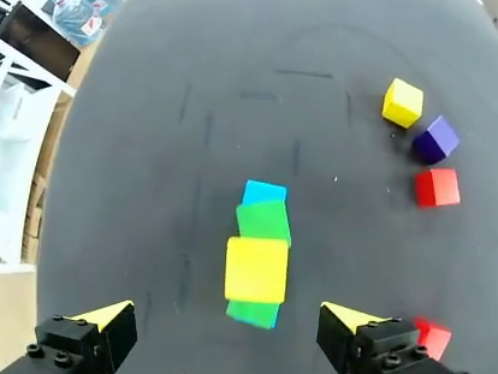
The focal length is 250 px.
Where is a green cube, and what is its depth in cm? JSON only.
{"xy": [264, 219], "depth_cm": 15.3}
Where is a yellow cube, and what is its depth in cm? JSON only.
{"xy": [255, 261], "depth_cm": 12.5}
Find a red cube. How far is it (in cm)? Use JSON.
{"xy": [437, 184], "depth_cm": 15.2}
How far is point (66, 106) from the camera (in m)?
1.214
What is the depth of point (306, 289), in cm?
19.7
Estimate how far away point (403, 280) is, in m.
0.177
